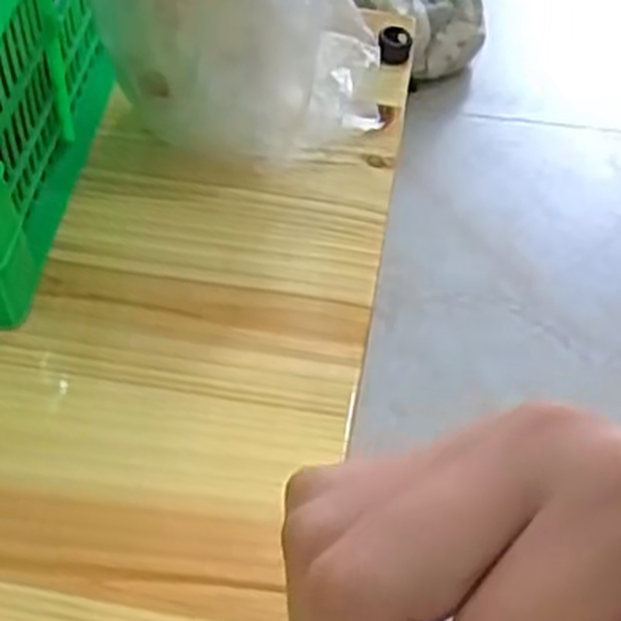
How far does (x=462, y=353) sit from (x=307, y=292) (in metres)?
0.968

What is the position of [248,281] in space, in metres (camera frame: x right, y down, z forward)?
(-0.024, -0.011, 0.365)

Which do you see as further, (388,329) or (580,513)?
(388,329)

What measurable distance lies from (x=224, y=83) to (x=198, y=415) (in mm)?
137

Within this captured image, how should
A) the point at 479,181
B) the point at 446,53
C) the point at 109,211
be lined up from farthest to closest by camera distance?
the point at 446,53
the point at 479,181
the point at 109,211

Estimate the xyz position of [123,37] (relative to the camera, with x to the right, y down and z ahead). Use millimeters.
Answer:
(-72, -105, 363)

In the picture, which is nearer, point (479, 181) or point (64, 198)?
point (64, 198)

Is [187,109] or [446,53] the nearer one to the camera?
[187,109]

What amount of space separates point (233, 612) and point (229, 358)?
9.6cm

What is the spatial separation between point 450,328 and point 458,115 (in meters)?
0.452

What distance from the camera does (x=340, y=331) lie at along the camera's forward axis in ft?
1.152

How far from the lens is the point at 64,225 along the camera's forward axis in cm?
38.3

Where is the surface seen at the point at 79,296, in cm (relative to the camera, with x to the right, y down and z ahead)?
(-8.9, -0.5, 35.9)

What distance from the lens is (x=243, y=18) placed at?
35.2 centimetres

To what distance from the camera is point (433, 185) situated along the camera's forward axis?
4.765 feet

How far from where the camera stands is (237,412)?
32.6 centimetres

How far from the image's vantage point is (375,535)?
0.144 m

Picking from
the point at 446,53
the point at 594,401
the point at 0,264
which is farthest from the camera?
the point at 446,53

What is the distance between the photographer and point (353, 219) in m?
0.389

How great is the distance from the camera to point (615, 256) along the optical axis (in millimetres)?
1420

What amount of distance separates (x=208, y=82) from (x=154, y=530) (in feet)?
0.591

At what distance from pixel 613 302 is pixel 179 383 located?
1.157 m

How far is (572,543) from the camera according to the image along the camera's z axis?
14.0 centimetres
